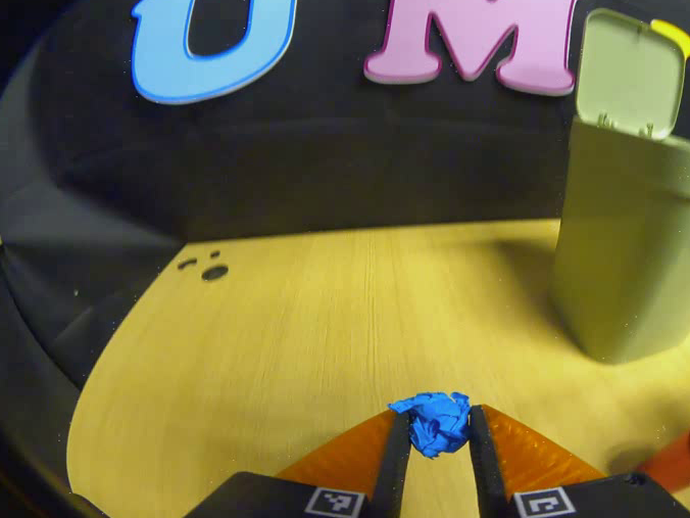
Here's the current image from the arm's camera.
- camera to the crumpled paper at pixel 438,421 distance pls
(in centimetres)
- That's 11.6 cm.
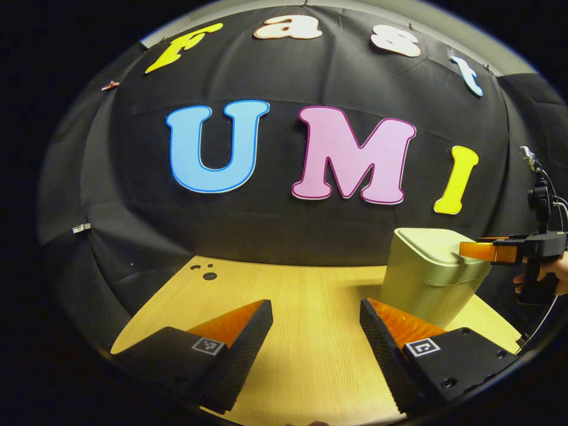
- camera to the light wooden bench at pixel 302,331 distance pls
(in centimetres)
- That's 37.6 cm.
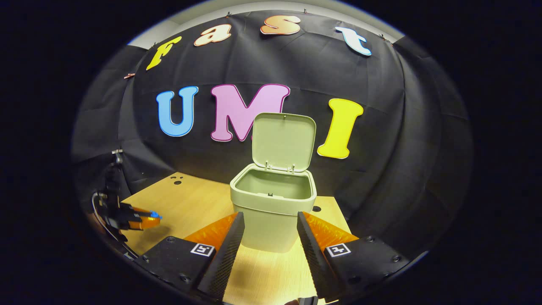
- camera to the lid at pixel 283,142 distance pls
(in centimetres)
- That's 42.0 cm.
